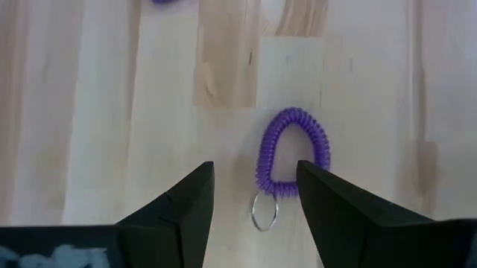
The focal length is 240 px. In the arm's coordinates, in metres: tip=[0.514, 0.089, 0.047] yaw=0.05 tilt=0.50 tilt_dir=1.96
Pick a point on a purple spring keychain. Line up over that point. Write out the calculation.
Purple spring keychain: at (293, 155)
Where the gripper would land: (267, 170)
Gap right in the image ~ 0.017 m
Gap up in the image ~ 0.010 m
Image right, in the arm's axes = (cos(yaw), sin(yaw)) = (cos(0.05), sin(0.05)) = (0.999, 0.050)
Image up, in the arm's axes = (-sin(yaw), cos(yaw)) = (-0.050, 0.999)
Move = gap right * image right + gap up * image up = 0.017 * (0.999, 0.050) + 0.010 * (-0.050, 0.999) = (0.016, 0.011) m
Target = tip + move = (0.514, 0.089) + (0.016, 0.011) = (0.530, 0.100) m
Length of the move = sqrt(0.016**2 + 0.011**2) = 0.019 m
Already lined up (within 0.02 m)? 0.019 < 0.02, so yes
